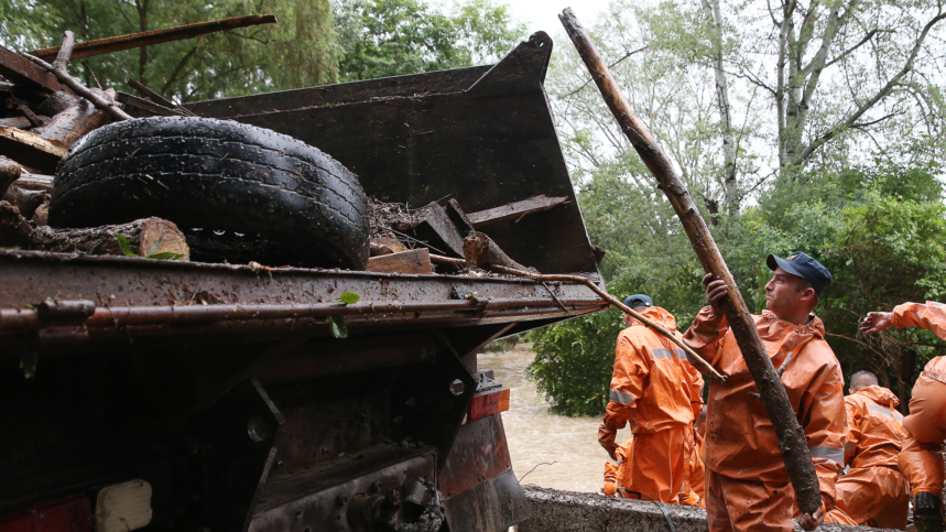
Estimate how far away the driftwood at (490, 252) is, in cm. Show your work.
Endpoints: (465, 259), (534, 269)
True size ~ 24.1 cm
Size in pixels = sqrt((534 - 465)**2 + (269 - 259)**2) = 70 px
Focal length ~ 650 px
Distance = focal length * true size / size in pixels = 650 * 24.1 / 70 = 223.8 cm
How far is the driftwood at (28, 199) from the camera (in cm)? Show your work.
Endpoints: (10, 184), (37, 207)
True size ~ 9.2 cm
Size in pixels = sqrt((37 - 10)**2 + (207 - 184)**2) = 35 px
Distance = focal length * true size / size in pixels = 650 * 9.2 / 35 = 170.9 cm
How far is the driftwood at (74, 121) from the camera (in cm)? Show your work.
Endpoints: (40, 137), (113, 91)
True size ~ 32.5 cm
Size in pixels = sqrt((113 - 40)**2 + (137 - 91)**2) = 86 px
Distance = focal length * true size / size in pixels = 650 * 32.5 / 86 = 245.6 cm
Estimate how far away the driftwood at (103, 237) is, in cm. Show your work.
Endpoints: (35, 230), (185, 238)
True size ~ 27.8 cm
Size in pixels = sqrt((185 - 35)**2 + (238 - 230)**2) = 150 px
Distance = focal length * true size / size in pixels = 650 * 27.8 / 150 = 120.5 cm
